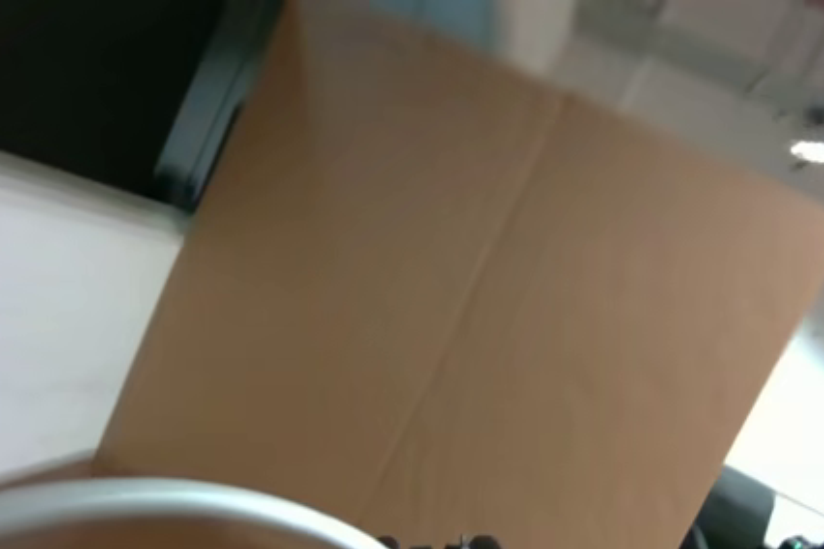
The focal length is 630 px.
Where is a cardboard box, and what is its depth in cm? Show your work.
Position in the image: (484, 302)
Opposite edges: (196, 221), (726, 451)
Size in pixels = sqrt((726 - 196)^2 + (451 - 221)^2) = 578 px
Real size ≈ 81.0 cm
Distance = focal length * real size / size in pixels = 630 * 81.0 / 578 = 88.3 cm
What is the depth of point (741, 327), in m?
0.824
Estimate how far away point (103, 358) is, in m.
0.871
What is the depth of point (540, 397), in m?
0.865
